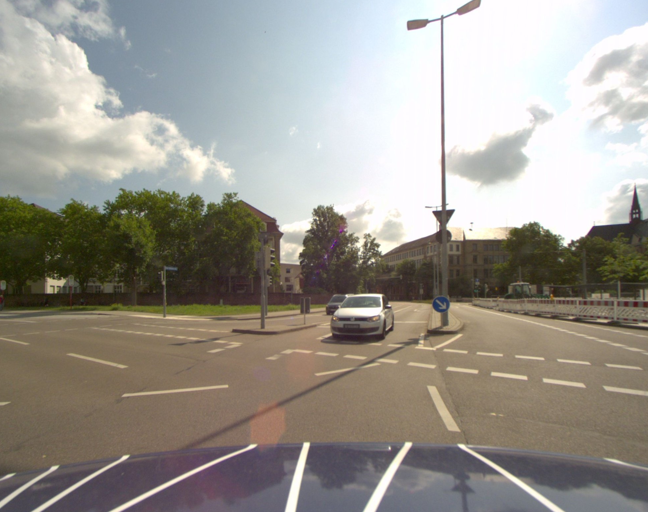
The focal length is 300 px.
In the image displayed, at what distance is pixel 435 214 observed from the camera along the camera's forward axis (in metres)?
12.4

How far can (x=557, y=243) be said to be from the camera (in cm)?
7618

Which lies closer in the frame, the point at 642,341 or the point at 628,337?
the point at 642,341

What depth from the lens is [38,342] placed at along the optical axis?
9.77 meters

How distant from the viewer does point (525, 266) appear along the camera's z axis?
79.4 meters

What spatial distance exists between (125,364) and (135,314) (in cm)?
1788

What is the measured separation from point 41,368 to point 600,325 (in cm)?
2126

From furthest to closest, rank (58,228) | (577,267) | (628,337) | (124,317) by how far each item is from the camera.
(577,267) → (58,228) → (124,317) → (628,337)

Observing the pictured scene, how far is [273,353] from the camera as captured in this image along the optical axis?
7.63 meters

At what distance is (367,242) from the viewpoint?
67.7 m

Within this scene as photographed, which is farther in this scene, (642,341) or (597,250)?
(597,250)

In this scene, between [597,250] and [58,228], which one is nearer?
[58,228]

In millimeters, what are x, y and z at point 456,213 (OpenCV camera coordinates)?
(5063, -1586, 12263)

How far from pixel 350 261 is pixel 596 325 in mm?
47988

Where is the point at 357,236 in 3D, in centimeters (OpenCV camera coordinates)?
(749, -429, 7098)

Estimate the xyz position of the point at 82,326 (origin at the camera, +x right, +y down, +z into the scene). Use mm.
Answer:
(-12468, 3590, 14499)

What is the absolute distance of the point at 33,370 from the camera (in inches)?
238

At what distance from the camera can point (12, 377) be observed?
18.1 feet

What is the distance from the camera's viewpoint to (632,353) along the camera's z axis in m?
7.83

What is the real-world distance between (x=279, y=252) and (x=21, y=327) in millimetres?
52245

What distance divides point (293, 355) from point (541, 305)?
1987 centimetres

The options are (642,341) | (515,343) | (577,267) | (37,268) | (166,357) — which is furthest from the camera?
(577,267)

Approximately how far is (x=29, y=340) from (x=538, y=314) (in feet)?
94.2
